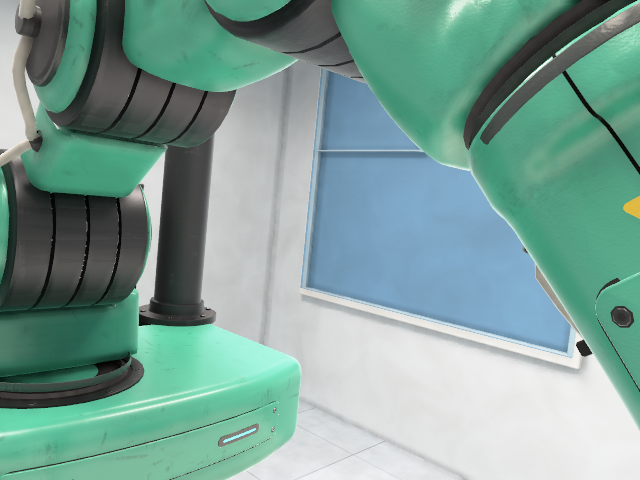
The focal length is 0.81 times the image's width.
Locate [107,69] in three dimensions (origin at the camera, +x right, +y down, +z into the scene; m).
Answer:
(-0.099, -0.080, 0.245)

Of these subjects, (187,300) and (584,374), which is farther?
(584,374)

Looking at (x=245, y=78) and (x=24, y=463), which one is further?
(x=24, y=463)

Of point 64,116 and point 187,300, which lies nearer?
point 64,116

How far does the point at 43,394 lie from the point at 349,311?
3097 mm

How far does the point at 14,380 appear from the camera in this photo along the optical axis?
36.7 cm

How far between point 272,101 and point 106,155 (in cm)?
359.7

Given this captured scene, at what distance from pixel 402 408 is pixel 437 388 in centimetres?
28.6

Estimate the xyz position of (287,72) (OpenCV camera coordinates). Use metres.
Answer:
(-0.239, -1.231, 3.844)

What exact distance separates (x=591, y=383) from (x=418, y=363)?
0.927 m

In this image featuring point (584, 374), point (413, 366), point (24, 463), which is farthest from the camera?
point (413, 366)

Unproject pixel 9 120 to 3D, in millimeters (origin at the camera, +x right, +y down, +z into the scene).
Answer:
(-1541, -593, 2597)

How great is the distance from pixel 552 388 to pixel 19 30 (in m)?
2.704

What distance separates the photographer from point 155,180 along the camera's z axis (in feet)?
10.481

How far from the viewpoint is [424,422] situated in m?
2.991

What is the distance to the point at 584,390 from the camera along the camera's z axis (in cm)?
240.7

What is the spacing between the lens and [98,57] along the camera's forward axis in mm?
242

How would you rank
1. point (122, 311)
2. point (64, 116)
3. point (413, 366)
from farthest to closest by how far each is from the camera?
point (413, 366)
point (122, 311)
point (64, 116)

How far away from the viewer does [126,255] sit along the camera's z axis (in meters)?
0.363

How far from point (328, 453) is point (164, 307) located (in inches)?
103.96

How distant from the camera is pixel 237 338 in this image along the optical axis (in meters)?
0.532

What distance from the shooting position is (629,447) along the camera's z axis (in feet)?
7.469

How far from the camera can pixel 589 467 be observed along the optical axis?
2.386 metres
